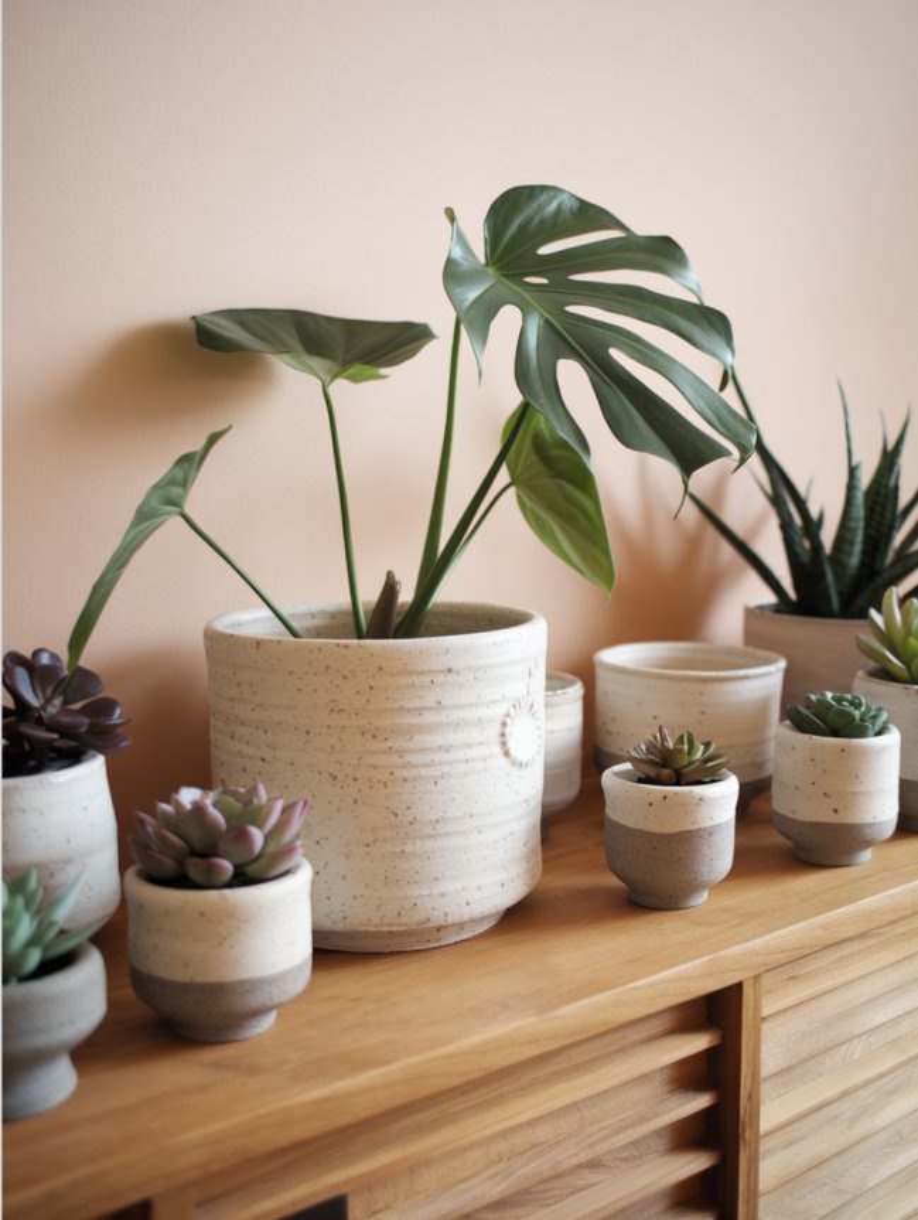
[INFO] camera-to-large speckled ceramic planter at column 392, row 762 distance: 0.91 m
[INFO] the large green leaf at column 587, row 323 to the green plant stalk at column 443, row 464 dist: 0.12 m
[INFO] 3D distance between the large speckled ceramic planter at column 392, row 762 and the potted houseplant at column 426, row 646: 0.06 m
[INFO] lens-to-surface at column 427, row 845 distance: 0.92 m
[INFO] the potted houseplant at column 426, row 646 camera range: 0.90 m
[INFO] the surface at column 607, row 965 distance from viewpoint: 0.91 m
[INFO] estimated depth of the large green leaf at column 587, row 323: 0.91 m
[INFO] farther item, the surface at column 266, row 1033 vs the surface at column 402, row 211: The surface at column 402, row 211
